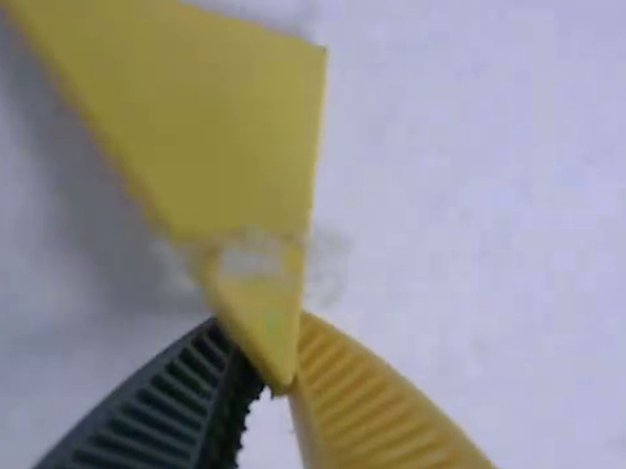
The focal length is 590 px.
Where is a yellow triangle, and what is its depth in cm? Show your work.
Position in the image: (202, 102)
Edges: (121, 168), (303, 42)
Size in pixels = √((303 − 121)² + (168 − 42)²) = 221 px
Real size ≈ 4.5 cm
Depth = focal length × real size ÷ size in pixels = 590 × 4.5 ÷ 221 = 12.0 cm
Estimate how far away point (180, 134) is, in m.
0.111
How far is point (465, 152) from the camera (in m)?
0.137
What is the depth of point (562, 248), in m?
0.144
